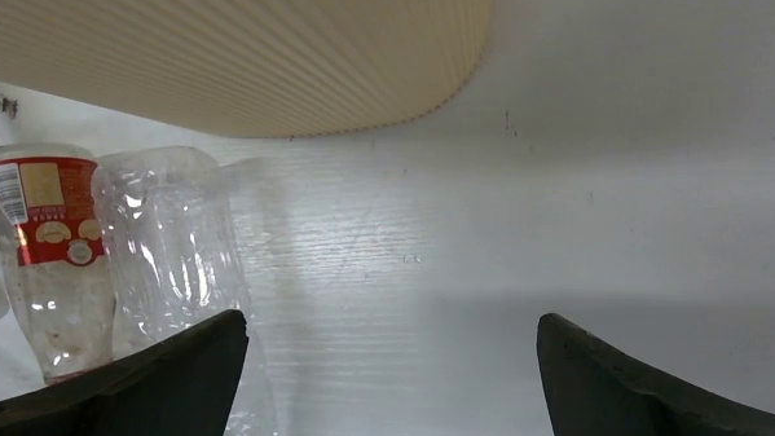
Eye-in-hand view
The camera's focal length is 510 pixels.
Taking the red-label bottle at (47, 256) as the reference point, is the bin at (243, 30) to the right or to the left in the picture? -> right
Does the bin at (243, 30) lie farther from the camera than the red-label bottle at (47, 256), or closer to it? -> closer
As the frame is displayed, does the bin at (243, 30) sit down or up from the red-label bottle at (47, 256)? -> up
